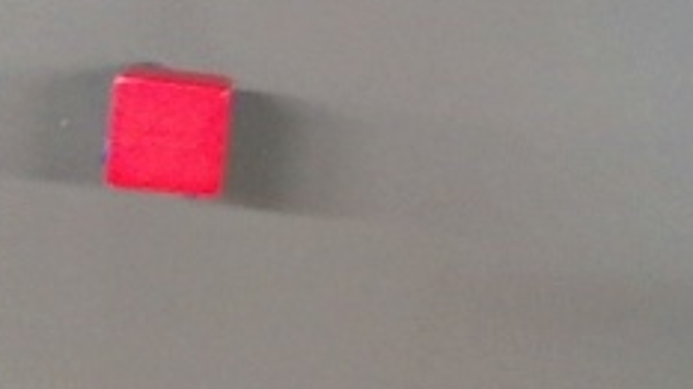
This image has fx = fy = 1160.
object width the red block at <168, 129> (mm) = 53
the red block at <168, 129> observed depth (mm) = 510
